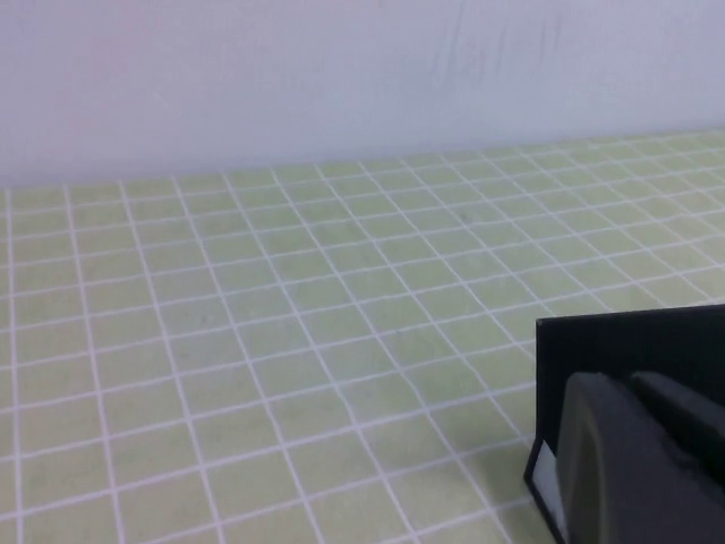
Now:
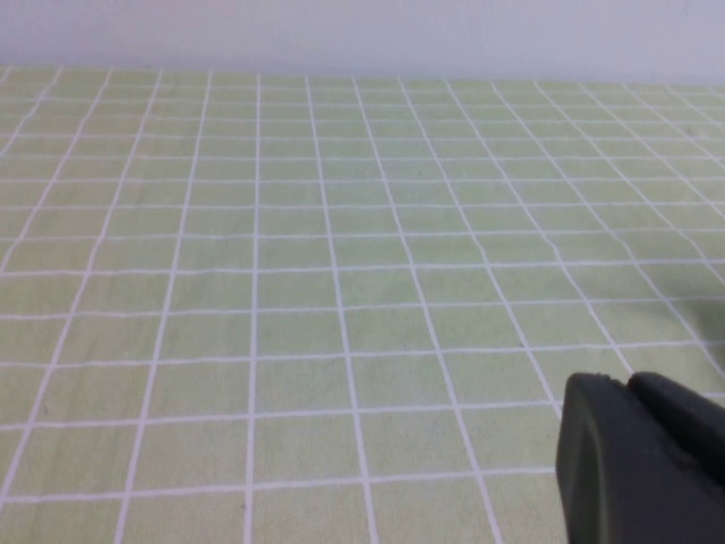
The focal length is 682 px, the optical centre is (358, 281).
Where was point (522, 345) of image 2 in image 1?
out of view
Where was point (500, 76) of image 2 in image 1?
[280, 167]
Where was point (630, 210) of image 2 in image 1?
[416, 335]
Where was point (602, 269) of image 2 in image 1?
[396, 425]
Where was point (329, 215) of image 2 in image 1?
[102, 406]
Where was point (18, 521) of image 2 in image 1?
out of view
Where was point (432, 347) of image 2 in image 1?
out of view
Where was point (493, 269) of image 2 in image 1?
[289, 450]
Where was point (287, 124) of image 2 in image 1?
[47, 266]
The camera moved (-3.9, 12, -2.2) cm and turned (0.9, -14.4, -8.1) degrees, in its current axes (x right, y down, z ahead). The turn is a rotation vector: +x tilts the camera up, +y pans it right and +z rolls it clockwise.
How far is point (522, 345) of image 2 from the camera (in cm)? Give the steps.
Match in image 1: out of view, so can't triangulate
Depth: about 37.8 cm
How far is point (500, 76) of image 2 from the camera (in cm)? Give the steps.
Match in image 1: (280, 167)
Lens distortion: small
With the camera's turn undone = (280, 167) rotated by (-0.9, 14.4, 8.1) degrees = (468, 180)
Shift in y = 180 - 76 = 104 px
Pixels from centre = 180 - 281 = -101 px
Depth = (focal length * move down - pixels from centre * move ahead) / shift = (682 * 12 - (-101) * (-2.2)) / 104 = (8184 - 222.2) / 104 = 7961.8 / 104 = 76.6 cm
